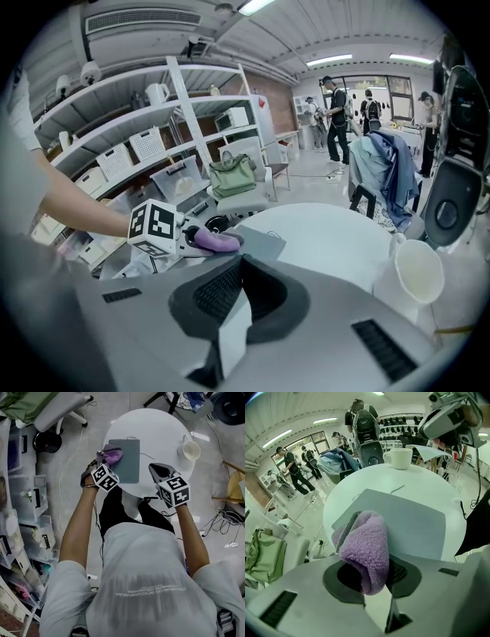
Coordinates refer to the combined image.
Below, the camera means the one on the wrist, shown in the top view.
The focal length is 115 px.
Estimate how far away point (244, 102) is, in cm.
142.8
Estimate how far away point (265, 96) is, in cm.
246.9
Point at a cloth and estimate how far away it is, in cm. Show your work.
Pixel: (215, 242)
Endpoints: (194, 235), (238, 249)
Size in the image = √((238 - 194)² + (249 - 235)²) = 46 px
Physical size ≈ 11.0 cm
Depth = focal length · physical size / size in the image = 115 · 11.0 / 46 = 27.5 cm
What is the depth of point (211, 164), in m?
1.157
